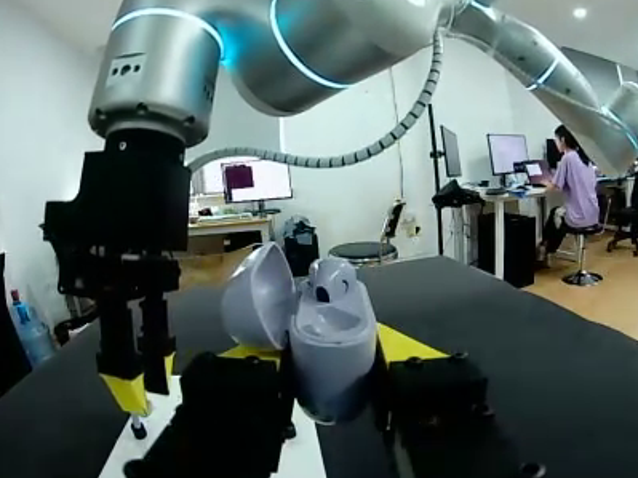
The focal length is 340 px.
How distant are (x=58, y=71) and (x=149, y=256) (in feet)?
9.97

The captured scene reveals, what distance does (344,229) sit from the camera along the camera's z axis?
292.5 centimetres

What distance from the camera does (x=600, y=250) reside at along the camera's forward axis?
97.14 inches

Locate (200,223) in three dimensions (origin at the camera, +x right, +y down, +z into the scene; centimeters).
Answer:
(-83.7, -10.0, 228.3)

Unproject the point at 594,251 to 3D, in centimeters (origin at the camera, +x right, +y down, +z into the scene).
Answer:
(268.5, 21.9, 250.3)

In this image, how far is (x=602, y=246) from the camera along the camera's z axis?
8.371 feet

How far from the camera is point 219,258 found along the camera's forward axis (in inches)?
52.05

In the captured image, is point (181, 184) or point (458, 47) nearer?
point (181, 184)

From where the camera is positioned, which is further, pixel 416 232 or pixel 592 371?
pixel 416 232

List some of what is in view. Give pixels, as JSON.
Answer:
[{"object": "lavender earbud case", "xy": [331, 325]}]

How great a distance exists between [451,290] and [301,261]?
6.713ft

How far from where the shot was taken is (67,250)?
18.2 cm

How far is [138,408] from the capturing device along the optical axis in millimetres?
179

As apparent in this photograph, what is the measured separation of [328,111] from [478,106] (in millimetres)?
1445

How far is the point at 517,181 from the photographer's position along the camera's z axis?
245.0 centimetres

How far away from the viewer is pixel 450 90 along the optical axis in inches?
106.61

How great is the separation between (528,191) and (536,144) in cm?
115.7
